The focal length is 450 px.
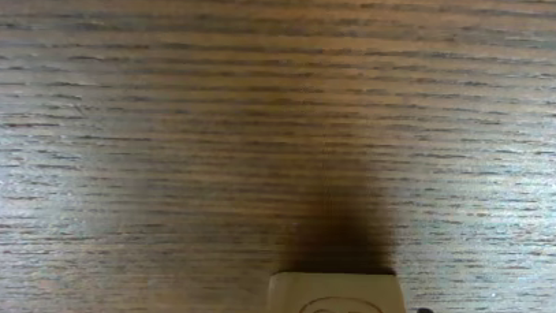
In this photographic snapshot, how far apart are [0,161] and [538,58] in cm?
10.2

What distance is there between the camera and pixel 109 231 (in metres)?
0.099

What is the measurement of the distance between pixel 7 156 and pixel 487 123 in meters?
0.092

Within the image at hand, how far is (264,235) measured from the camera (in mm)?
97

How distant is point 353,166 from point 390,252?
24 mm

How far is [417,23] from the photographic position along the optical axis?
0.072m

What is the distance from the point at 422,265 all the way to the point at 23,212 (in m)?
0.087

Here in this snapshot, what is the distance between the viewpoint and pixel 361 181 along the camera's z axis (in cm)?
8.8

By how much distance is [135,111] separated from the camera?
0.275ft

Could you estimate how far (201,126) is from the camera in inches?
3.32

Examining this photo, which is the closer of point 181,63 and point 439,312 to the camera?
point 181,63

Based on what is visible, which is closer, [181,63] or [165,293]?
[181,63]

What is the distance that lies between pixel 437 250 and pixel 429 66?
0.043 m

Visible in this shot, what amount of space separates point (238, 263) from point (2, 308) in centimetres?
6.1

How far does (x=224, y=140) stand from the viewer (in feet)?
0.281

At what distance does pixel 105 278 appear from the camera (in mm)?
106

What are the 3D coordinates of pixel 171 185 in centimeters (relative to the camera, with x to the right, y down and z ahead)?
(-2.1, 0.6, 9.1)

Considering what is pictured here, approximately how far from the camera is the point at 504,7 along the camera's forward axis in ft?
0.229

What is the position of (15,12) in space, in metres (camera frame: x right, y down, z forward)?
(-0.042, -0.023, 0.077)

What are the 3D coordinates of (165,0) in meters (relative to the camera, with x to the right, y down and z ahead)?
(-0.017, -0.024, 0.074)

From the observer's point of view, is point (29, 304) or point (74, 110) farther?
point (29, 304)
